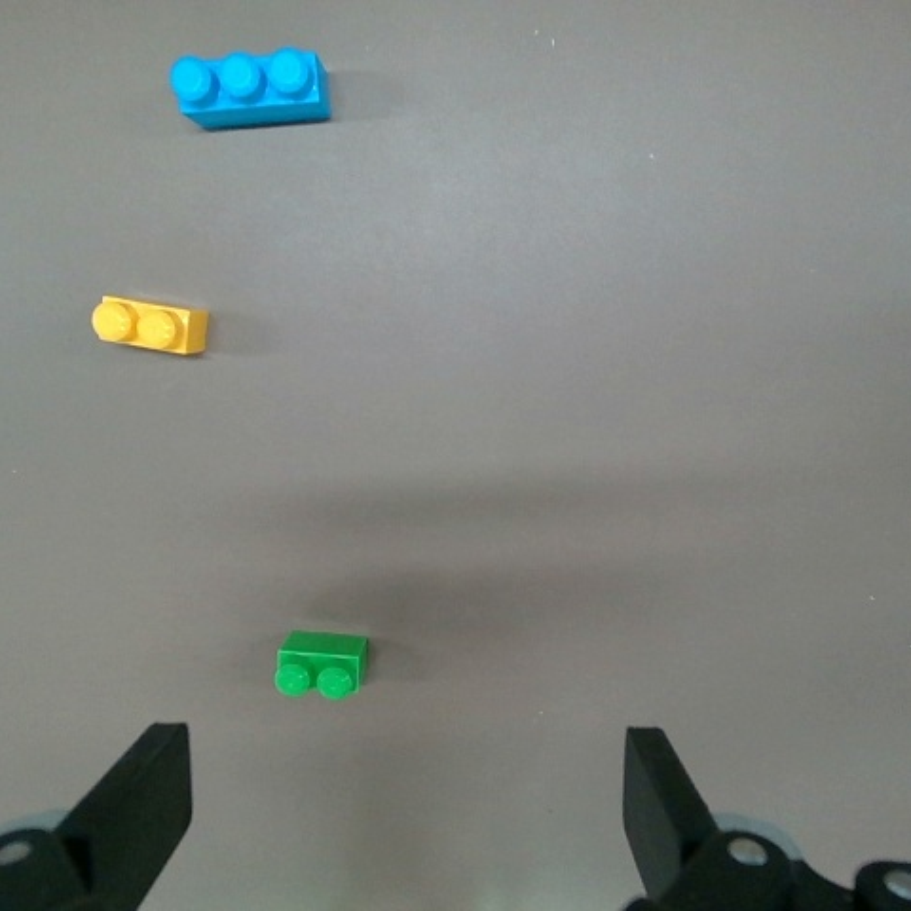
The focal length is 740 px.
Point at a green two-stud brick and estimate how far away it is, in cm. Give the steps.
Position in the image: (321, 665)
Opposite edges: (275, 661), (366, 669)
Span in the image = sqrt((366 - 275)^2 + (669 - 661)^2) = 91 px
Real span ≈ 6.9 cm
Distance = focal length * real span / span in the image = 740 * 6.9 / 91 = 56.1 cm
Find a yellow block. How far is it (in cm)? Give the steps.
Position in the image: (150, 329)
Opposite edges: (91, 317), (207, 335)
Span in the image = sqrt((207 - 91)^2 + (335 - 317)^2) = 117 px
Real span ≈ 7.8 cm
Distance = focal length * real span / span in the image = 740 * 7.8 / 117 = 49.3 cm
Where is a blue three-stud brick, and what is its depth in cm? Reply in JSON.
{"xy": [247, 90], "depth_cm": 47.0}
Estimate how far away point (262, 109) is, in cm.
49.2
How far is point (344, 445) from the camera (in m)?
0.56
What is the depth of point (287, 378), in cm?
55.4
